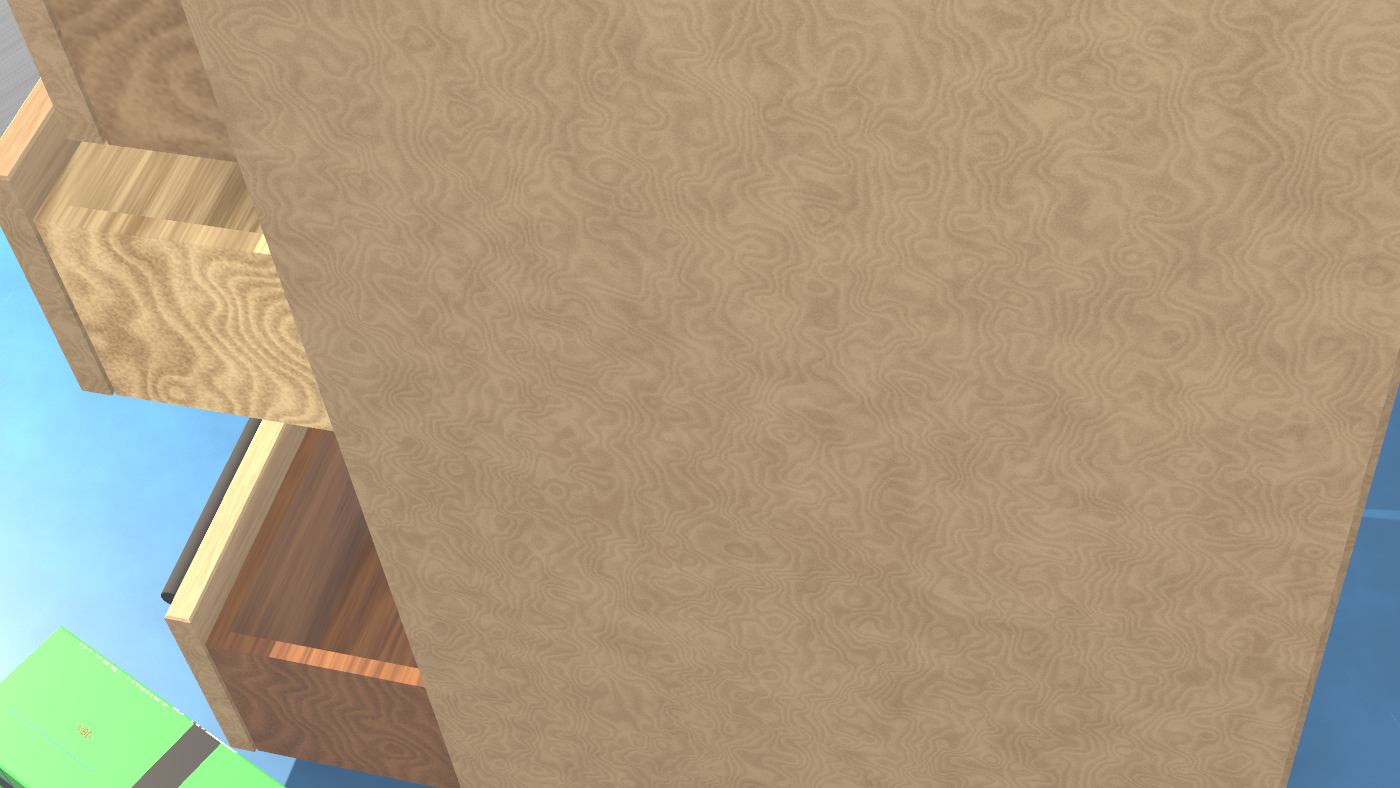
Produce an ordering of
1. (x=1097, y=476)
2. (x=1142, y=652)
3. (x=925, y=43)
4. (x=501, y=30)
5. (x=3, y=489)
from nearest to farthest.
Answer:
(x=925, y=43), (x=501, y=30), (x=1097, y=476), (x=1142, y=652), (x=3, y=489)

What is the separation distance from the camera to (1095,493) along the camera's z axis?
0.59 meters

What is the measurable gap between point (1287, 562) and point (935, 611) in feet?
0.38

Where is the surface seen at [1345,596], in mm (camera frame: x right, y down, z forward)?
(300, 94, 970)

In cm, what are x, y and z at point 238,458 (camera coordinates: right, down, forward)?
(-21.5, 3.0, 97.4)

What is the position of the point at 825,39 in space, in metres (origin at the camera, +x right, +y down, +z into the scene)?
(0.029, -0.082, 0.482)

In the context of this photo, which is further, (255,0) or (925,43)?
(255,0)

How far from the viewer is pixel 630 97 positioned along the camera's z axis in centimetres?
51.4

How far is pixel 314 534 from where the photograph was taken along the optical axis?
0.95m

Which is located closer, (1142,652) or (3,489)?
(1142,652)

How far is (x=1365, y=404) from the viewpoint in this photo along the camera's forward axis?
1.740 ft

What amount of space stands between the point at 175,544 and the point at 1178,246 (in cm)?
66.9

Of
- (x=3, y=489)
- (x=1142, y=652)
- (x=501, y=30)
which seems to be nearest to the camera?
(x=501, y=30)

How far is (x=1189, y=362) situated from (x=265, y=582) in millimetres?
494

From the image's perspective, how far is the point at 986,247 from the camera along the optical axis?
522 millimetres

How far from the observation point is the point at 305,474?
0.93 meters

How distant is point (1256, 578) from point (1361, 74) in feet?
0.64

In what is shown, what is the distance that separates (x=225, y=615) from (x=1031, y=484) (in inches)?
16.55

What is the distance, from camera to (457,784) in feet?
3.01

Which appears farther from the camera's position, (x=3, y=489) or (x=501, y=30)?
(x=3, y=489)

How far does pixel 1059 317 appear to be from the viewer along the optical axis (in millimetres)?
535

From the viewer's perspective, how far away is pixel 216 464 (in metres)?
1.07

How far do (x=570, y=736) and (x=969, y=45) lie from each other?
395 millimetres
